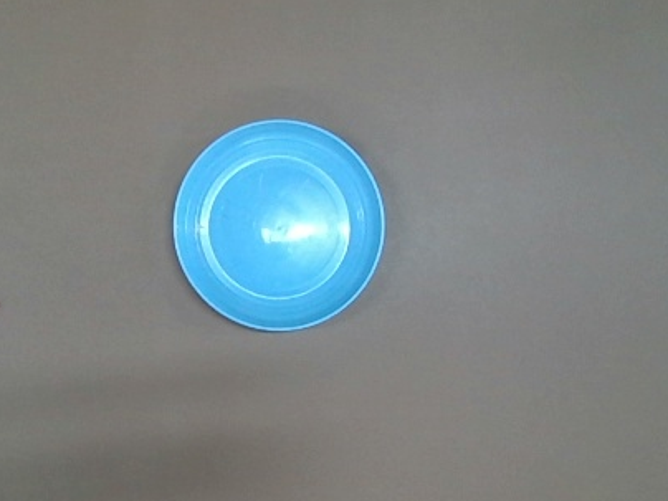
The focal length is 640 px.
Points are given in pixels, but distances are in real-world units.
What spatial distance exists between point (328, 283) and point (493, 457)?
23.6 cm

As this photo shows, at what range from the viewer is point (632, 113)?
659mm

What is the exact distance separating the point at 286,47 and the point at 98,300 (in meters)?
0.308

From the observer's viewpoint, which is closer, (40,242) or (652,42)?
(40,242)

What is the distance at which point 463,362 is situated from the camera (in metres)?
0.630

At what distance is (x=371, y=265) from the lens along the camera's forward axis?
1.993 ft

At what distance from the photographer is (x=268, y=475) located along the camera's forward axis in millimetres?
608

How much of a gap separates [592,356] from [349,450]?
256 mm

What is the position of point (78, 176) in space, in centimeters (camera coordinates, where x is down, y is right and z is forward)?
(-7.3, -25.0, 61.5)

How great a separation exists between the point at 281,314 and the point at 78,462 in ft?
0.814

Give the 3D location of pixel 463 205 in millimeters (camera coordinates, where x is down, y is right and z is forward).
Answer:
(-43, 125, 641)

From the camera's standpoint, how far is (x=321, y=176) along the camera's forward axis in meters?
0.626

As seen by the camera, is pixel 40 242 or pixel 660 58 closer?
pixel 40 242

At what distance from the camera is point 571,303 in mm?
642

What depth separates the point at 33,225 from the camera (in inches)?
23.97

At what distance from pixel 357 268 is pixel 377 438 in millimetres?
168

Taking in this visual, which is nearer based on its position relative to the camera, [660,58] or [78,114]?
[78,114]

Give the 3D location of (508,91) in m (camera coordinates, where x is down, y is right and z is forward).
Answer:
(-0.154, 0.169, 0.651)

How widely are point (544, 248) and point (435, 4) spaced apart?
261 millimetres

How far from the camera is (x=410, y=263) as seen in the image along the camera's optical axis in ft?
2.076

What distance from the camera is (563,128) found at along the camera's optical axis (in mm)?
653
